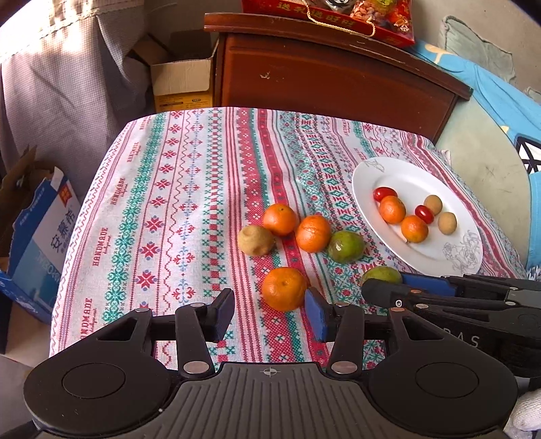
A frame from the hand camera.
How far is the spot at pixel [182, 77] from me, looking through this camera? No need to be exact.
It's about 16in away.
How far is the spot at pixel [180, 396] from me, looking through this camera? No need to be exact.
It's about 2in away.
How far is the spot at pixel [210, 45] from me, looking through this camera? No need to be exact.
It's about 23in away.
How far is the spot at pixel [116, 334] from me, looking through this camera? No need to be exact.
It's about 3in away.
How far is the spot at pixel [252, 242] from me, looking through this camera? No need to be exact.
It's about 8in away.
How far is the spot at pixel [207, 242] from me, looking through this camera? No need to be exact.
It's about 8in away.
